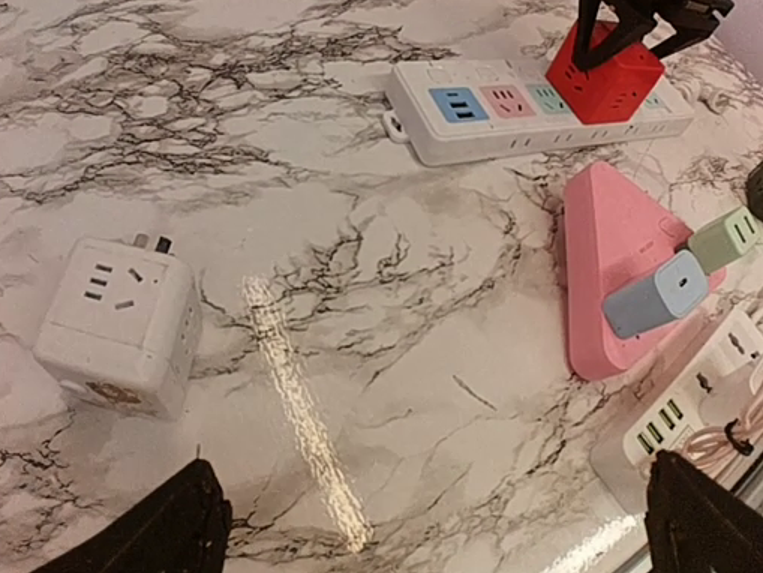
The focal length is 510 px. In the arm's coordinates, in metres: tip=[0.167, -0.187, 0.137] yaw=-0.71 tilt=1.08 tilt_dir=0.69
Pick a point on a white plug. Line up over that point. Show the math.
White plug: pixel (119, 332)
Spot straight below the gripper: (346, 521)
Error right in the picture ≈ -0.098 m
Error up in the picture ≈ 0.054 m
Picture right, in the arm's axes = (cos(yaw), sin(yaw)) = (cos(-0.71), sin(-0.71)) = (0.758, -0.652)
Picture up, in the arm's axes = (-sin(yaw), cos(yaw)) = (0.652, 0.758)
Move = error right × picture right + error up × picture up = -0.098 × (0.758, -0.652) + 0.054 × (0.652, 0.758) = (-0.039, 0.105) m
Goal = tip + move = (0.167, -0.187) + (-0.039, 0.105) = (0.128, -0.082) m
Length of the move = √((-0.039)² + 0.105²) = 0.112 m
Already lined up (within 0.02 m)? 0.112 ≥ 0.02, so no
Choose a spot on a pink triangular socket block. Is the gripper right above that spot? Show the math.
Pink triangular socket block: pixel (622, 234)
Spot straight below the gripper: (346, 521)
Error right in the picture ≈ 0.149 m
Error up in the picture ≈ 0.156 m
Picture right, in the arm's axes = (cos(yaw), sin(yaw)) = (cos(-0.71), sin(-0.71)) = (0.758, -0.652)
Picture up, in the arm's axes = (-sin(yaw), cos(yaw)) = (0.652, 0.758)
Move = error right × picture right + error up × picture up = 0.149 × (0.758, -0.652) + 0.156 × (0.652, 0.758) = (0.215, 0.021) m
Goal = tip + move = (0.167, -0.187) + (0.215, 0.021) = (0.382, -0.166) m
Length of the move = √(0.215² + 0.021²) = 0.216 m
Lined up (within 0.02 m)? 0.216 ≥ 0.02, so no
